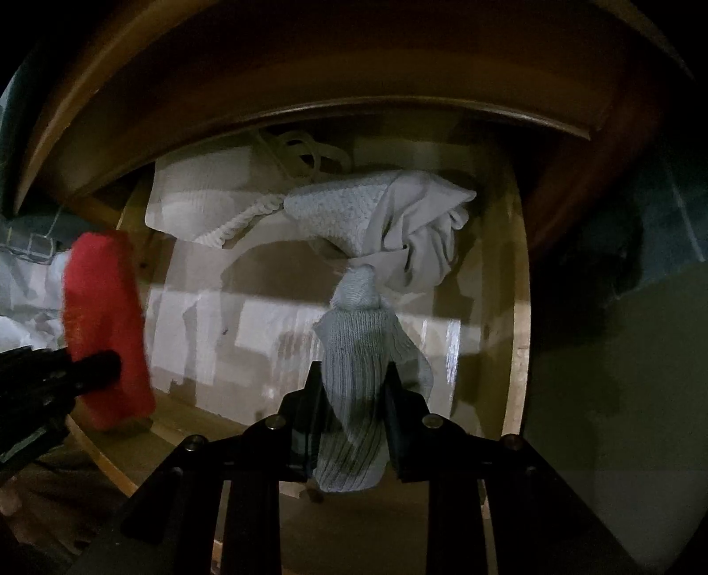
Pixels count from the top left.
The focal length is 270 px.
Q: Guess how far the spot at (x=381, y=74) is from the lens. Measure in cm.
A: 6.7
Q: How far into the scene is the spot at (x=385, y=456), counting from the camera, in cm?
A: 9.9
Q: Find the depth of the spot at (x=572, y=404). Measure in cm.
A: 17.3
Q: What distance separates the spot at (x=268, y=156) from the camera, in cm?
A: 20.7
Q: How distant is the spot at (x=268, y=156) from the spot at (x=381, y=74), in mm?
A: 172
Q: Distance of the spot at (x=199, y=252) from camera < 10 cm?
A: No
